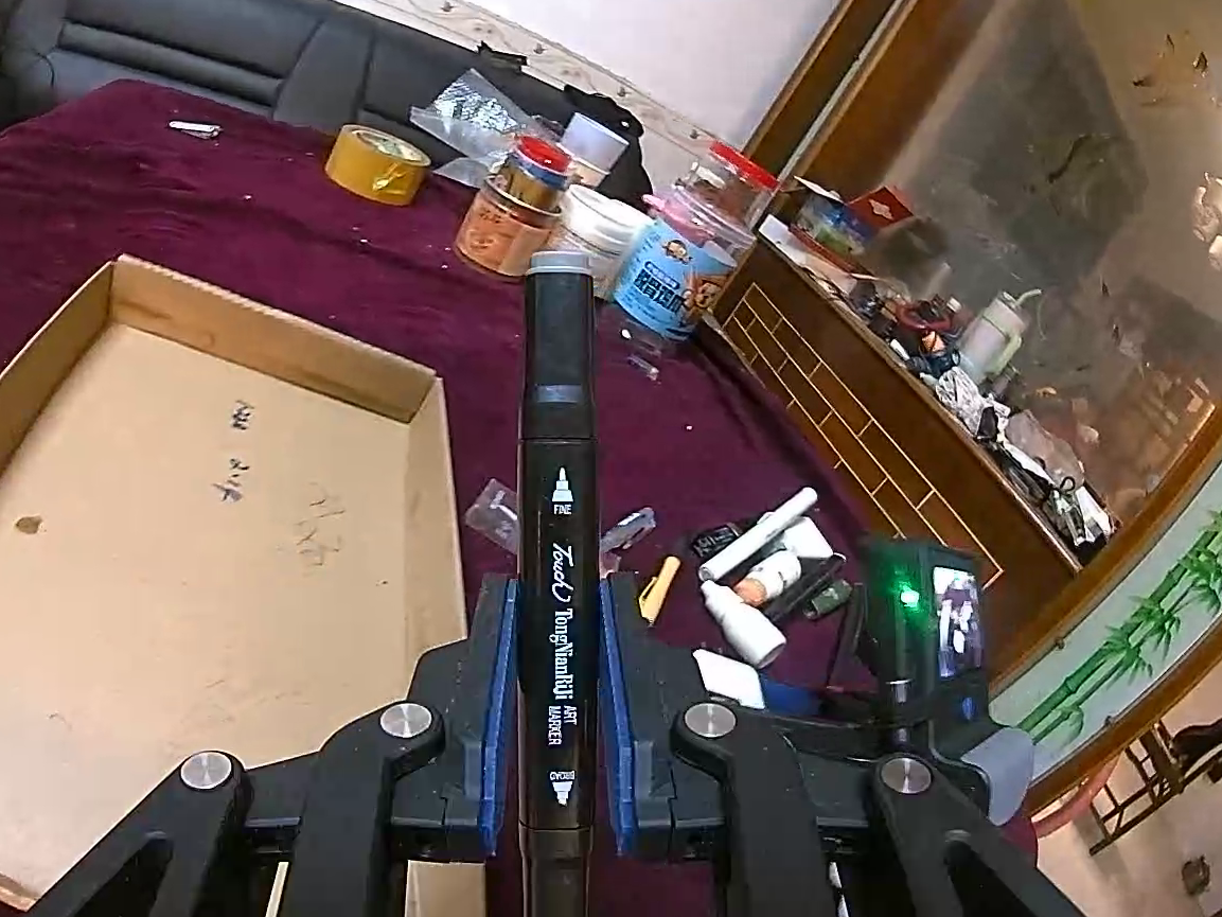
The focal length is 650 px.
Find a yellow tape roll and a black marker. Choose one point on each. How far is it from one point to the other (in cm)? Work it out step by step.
Yellow tape roll: pixel (373, 165), depth ~ 60.3 cm
Black marker: pixel (555, 428), depth ~ 11.4 cm
Gap across the image ~ 32.2 cm
Depth gap = 60.3 - 11.4 = 48.9 cm
Straight-line distance = sqrt(gap across the image**2 + depth gap**2) = sqrt(32.2**2 + 48.9**2) = 58.5 cm
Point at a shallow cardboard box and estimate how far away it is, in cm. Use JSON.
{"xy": [184, 534], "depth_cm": 23.0}
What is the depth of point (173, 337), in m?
0.303
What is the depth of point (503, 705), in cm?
8.7
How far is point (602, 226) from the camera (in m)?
0.623
